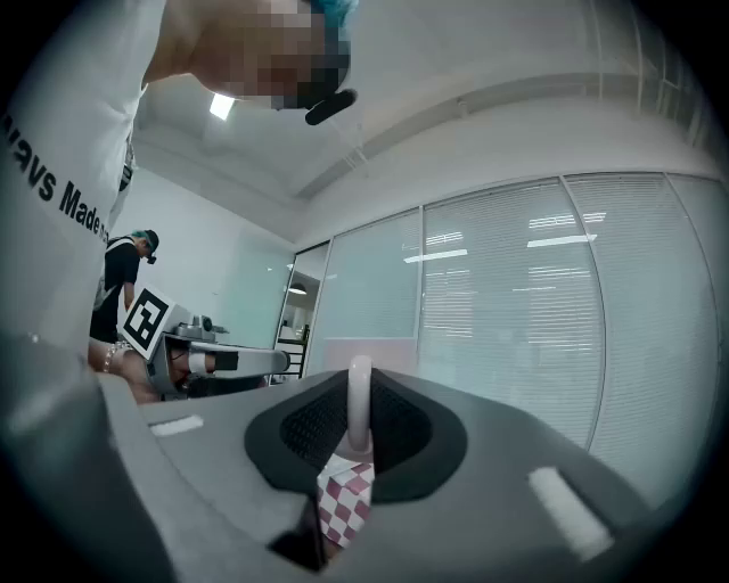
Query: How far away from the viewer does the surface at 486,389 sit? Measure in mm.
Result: 791 millimetres
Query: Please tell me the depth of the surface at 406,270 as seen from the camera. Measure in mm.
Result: 1401 millimetres
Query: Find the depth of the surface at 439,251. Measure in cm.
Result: 126.0 centimetres
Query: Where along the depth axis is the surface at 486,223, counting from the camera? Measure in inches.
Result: 42.4 inches
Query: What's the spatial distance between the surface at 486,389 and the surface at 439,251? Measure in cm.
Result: 101.0 centimetres
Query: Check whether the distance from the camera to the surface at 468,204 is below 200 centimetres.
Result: yes
